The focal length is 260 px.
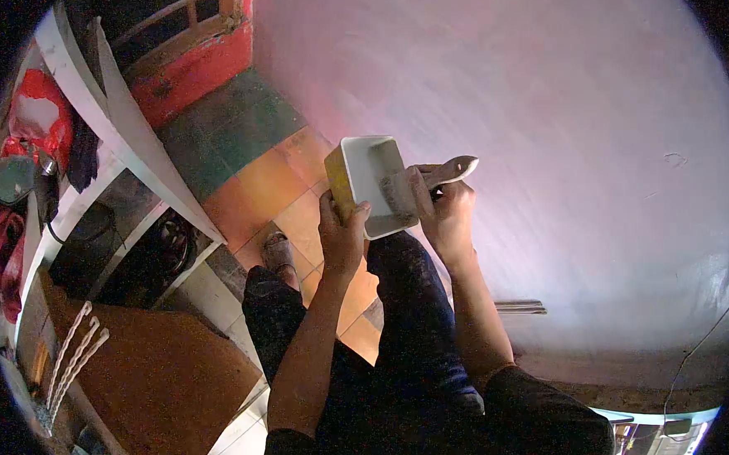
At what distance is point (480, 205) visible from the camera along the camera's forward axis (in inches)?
26.72

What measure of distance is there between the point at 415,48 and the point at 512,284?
2.547 feet

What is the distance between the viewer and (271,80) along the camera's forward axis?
0.970m

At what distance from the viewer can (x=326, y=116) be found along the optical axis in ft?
3.046

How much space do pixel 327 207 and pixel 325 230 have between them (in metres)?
0.035

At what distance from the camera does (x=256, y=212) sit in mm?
934

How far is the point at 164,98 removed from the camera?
77.4 cm

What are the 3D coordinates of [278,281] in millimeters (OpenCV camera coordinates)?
(-144, 90, 403)

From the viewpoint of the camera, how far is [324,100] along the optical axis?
87.0cm

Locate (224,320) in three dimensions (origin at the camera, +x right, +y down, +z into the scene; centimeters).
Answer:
(-52.2, 34.3, 79.9)

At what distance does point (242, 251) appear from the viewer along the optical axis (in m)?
0.859

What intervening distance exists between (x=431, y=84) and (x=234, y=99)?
86.9cm

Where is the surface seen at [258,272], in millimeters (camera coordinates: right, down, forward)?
(-184, 78, 413)

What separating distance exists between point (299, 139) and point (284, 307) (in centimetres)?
84.3

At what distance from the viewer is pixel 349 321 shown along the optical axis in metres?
0.924

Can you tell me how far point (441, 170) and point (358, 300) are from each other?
78.9 centimetres

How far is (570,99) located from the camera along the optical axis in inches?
13.46

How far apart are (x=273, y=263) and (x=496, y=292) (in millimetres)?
816
